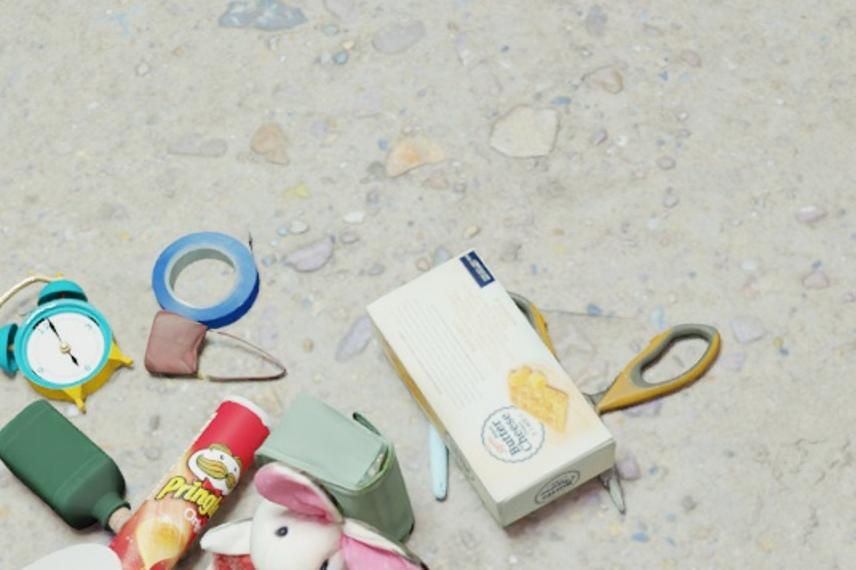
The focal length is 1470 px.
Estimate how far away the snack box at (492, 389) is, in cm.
115.8
